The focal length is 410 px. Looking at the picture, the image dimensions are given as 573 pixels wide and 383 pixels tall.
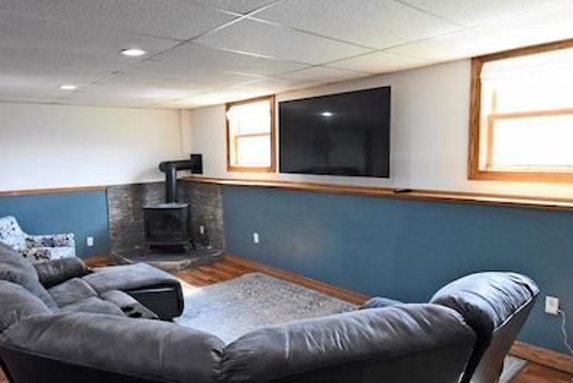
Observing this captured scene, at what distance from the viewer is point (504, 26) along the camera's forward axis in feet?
7.84

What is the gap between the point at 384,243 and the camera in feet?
12.4

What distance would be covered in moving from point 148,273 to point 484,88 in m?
3.13

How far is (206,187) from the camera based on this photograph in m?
5.85

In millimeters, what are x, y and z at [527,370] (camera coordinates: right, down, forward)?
(1599, 1193, 2824)

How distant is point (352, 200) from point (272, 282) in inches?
53.9

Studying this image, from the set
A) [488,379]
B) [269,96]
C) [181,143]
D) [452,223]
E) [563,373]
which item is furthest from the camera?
[181,143]

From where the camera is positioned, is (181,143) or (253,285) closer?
(253,285)

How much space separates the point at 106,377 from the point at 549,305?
9.38 ft

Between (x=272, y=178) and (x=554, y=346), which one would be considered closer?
(x=554, y=346)

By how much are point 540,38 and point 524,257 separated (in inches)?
58.0

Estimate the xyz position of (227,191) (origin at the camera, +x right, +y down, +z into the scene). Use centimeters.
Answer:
(-81, -1, 552)

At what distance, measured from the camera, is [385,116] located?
3645mm

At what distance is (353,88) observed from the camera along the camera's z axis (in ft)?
13.2

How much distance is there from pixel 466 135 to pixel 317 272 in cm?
206

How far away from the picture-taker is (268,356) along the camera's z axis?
1081 millimetres

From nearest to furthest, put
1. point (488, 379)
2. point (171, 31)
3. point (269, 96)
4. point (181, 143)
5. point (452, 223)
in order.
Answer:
point (488, 379) → point (171, 31) → point (452, 223) → point (269, 96) → point (181, 143)

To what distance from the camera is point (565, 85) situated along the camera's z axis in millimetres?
2842

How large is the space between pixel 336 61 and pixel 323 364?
8.42 ft

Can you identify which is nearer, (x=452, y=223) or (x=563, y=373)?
(x=563, y=373)

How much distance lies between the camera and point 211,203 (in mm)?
5775

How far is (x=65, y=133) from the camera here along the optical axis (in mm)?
5198

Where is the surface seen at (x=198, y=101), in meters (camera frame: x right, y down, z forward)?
(-1.17, -1.19, 5.32)
